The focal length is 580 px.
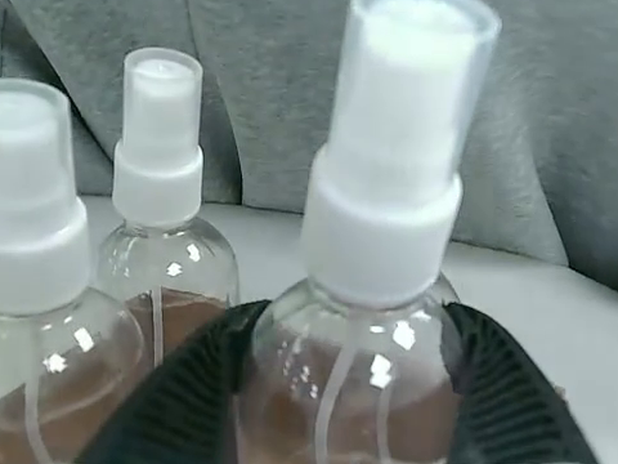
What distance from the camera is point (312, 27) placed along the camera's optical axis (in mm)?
279

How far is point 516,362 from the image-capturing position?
10.3cm

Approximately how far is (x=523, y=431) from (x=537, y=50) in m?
0.212

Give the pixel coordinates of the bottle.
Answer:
[349, 401]

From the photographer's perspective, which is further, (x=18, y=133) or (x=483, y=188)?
(x=483, y=188)

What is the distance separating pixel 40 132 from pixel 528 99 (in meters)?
0.236

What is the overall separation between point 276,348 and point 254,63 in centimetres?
22.7

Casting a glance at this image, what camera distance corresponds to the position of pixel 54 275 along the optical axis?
0.129 m

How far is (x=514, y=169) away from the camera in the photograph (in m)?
0.327

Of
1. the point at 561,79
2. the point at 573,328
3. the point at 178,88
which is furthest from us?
the point at 573,328

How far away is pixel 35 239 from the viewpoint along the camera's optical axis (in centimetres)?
12.1

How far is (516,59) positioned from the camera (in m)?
0.261

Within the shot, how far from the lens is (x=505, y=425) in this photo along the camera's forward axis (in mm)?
89

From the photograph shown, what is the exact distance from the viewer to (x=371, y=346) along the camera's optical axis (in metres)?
0.102

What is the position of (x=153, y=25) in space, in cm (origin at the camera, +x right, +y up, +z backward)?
(-8.0, 10.7, -30.8)

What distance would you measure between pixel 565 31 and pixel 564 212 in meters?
0.137

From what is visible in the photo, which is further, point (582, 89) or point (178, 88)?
point (582, 89)

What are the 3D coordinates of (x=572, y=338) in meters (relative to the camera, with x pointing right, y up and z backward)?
(0.151, -0.061, -0.324)
